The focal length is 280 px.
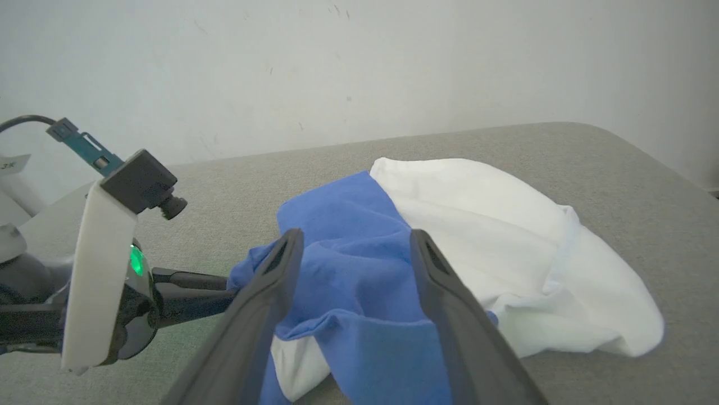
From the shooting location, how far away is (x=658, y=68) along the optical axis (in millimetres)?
507

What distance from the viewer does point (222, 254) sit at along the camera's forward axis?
0.283 metres

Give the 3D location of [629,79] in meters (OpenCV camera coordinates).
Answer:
(0.541, -0.242, 0.525)

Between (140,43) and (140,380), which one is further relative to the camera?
(140,43)

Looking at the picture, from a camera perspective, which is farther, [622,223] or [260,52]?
[260,52]

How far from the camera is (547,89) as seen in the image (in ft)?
1.817

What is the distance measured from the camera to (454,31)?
507 mm

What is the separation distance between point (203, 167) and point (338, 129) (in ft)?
0.999

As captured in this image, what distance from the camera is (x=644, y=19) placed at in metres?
0.460

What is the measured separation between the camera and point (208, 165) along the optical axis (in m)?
0.484

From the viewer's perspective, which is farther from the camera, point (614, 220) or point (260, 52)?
point (260, 52)

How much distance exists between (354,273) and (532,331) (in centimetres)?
10.5

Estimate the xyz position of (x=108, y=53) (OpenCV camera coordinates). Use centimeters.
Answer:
(-55.3, -32.7, 58.6)

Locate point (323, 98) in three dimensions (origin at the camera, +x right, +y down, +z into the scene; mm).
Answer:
(-77, -227, 612)

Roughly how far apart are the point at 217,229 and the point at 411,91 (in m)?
0.464

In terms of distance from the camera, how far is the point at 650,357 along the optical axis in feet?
0.531

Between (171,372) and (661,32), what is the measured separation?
0.870m

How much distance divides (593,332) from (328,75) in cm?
57.8

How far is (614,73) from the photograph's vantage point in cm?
52.2

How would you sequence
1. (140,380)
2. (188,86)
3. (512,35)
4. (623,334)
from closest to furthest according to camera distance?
(623,334)
(140,380)
(512,35)
(188,86)

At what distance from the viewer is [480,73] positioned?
54.9 centimetres

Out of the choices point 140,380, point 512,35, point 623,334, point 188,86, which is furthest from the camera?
point 188,86

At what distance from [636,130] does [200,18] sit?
37.31 inches
